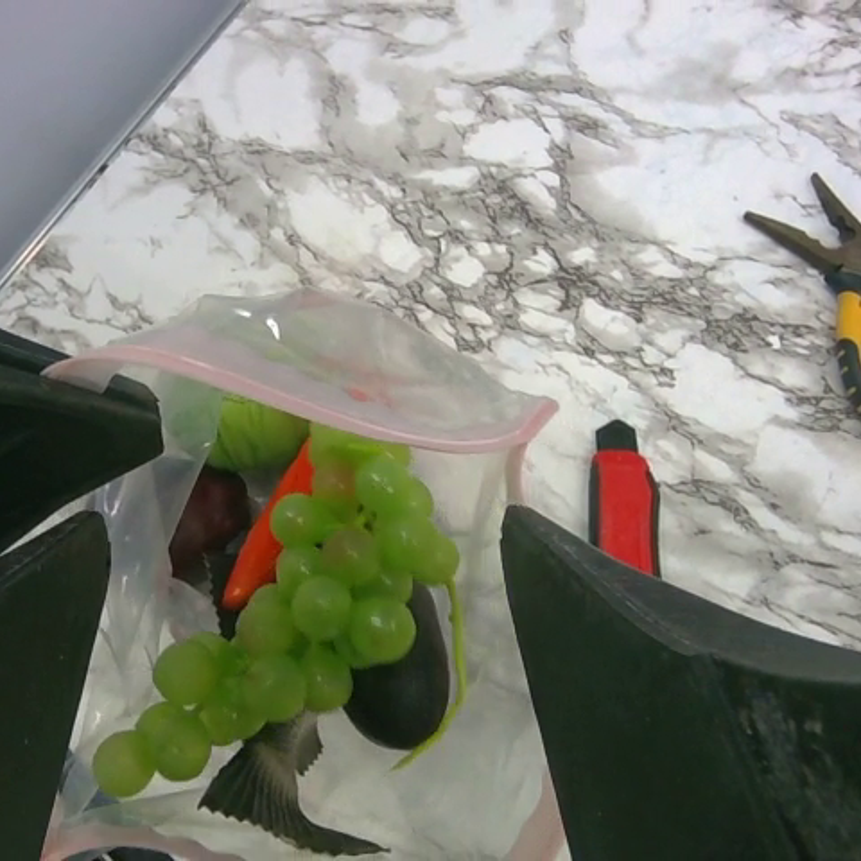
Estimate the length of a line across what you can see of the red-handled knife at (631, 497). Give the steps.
Actual size ≈ 3.2 cm
Endpoints: (590, 498), (658, 497)
Size in the image = sqrt((658 - 590)^2 + (498 - 497)^2) = 68 px
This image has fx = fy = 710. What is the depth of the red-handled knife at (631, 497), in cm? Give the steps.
Depth = focal length * actual size / size in the image = 710 * 3.2 / 68 = 33.4 cm
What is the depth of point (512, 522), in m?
0.140
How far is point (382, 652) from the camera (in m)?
0.202
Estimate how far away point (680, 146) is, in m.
0.423
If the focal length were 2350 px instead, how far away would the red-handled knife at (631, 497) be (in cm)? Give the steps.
Depth = focal length * actual size / size in the image = 2350 * 3.2 / 68 = 110.6 cm
